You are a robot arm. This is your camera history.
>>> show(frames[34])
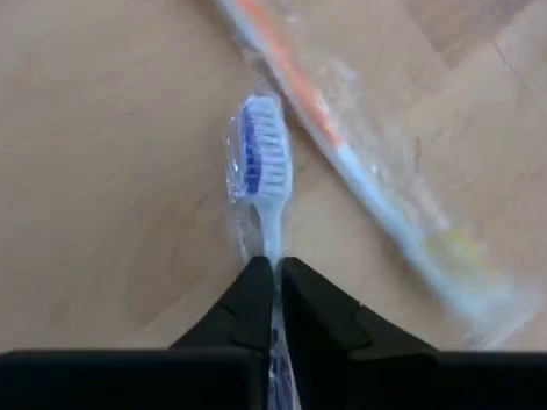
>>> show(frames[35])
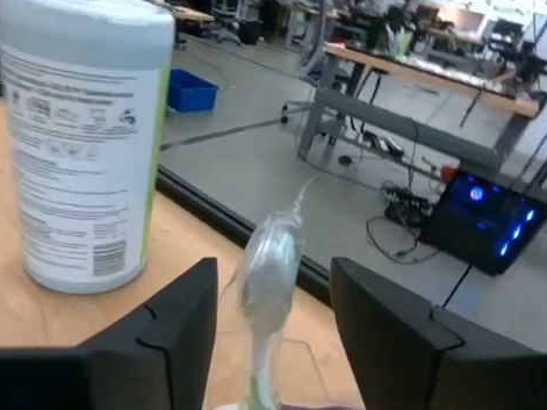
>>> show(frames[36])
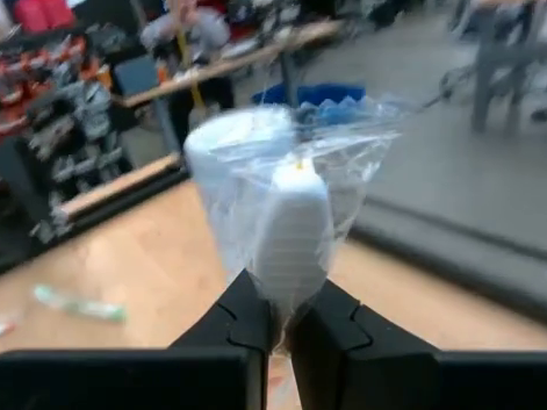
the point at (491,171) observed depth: 216.5 cm.
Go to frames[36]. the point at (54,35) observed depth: 182.3 cm.
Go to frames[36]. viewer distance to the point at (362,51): 489.5 cm.
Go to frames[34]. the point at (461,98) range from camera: 11.2 cm.
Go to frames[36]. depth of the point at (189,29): 253.3 cm.
